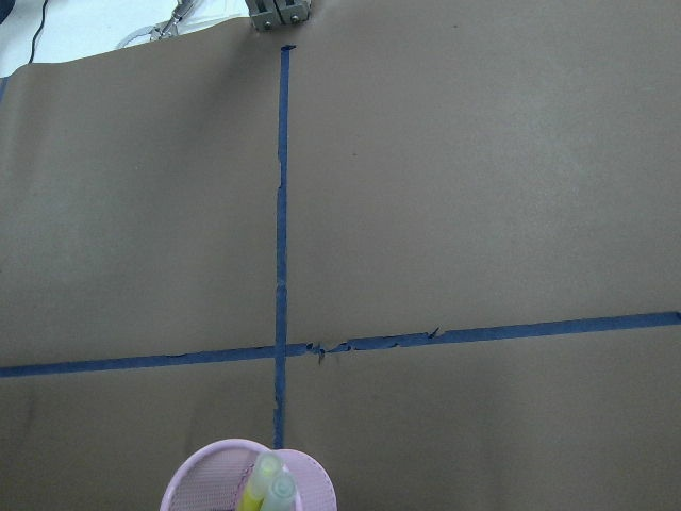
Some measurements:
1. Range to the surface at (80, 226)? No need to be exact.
52 centimetres.
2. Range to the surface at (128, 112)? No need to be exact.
57 centimetres.
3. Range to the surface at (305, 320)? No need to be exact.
42 centimetres.
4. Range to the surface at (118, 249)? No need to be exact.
50 centimetres.
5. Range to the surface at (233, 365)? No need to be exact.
42 centimetres.
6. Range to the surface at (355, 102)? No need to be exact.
50 centimetres.
